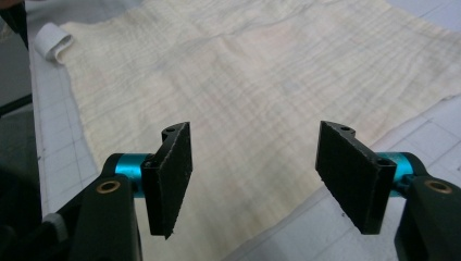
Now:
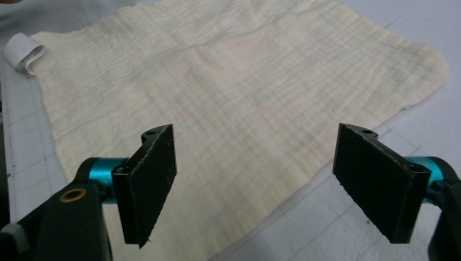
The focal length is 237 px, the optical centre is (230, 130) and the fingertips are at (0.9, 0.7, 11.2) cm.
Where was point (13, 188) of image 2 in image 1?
[43, 171]
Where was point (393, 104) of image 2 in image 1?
[432, 94]
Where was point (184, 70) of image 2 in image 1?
[210, 58]
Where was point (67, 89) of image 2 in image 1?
[95, 77]
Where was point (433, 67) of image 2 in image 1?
out of view
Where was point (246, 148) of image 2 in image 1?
[276, 135]
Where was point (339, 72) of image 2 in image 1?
[372, 61]
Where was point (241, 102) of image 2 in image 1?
[270, 91]
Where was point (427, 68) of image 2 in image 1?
out of view
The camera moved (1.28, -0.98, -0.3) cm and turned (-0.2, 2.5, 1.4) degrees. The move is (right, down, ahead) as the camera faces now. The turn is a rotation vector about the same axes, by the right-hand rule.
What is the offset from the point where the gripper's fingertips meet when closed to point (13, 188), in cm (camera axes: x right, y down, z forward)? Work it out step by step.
Match in image 1: (43, 171)
Lens distortion: small
Without the rotation = (43, 171) rotated by (0.2, -2.5, -1.4) degrees = (27, 176)
Shift in x = 27 − 13 = 14 px
Pixels from centre = 27 − 230 = -203 px
Depth = (focal length × move right − pixels from centre × move ahead) / shift = (237 × 1.28 − (-203) × (-0.3)) / 14 = (303.36 − 60.9) / 14 = 242.46 / 14 = 17.3 cm
Right of the camera ≈ -16.0 cm
Down from the camera ≈ 4.3 cm
Offset = (right, down, depth) − fingertips = (-16.0, 4.3, 17.3) − (0.9, 0.7, 11.2) = (-16.9, 3.6, 6.1) cm
Between the fingers? no
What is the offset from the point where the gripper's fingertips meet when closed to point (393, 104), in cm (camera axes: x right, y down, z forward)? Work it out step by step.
Match in image 1: (432, 94)
Lens distortion: small
Without the rotation = (432, 94) rotated by (0.2, -2.5, -1.4) degrees = (414, 90)
Shift in x = 414 − 393 = 21 px
Pixels from centre = 414 − 230 = 184 px
Depth = (focal length × move right − pixels from centre × move ahead) / shift = (237 × 1.28 − 184 × (-0.3)) / 21 = (303.36 − (-55.2)) / 21 = 358.56 / 21 = 17.1 cm
Right of the camera = (x − centre x) × depth / focal length = (393 − 230) × 17.1 / 237 = 11.8 cm
Down from the camera = (y − centre y) × depth / focal length = (104 − 130) × 17.1 / 237 = -1.9 cm
Offset = (right, down, depth) − fingertips = (11.8, -1.9, 17.1) − (0.9, 0.7, 11.2) = (10.9, -2.6, 5.9) cm
Between the fingers? no
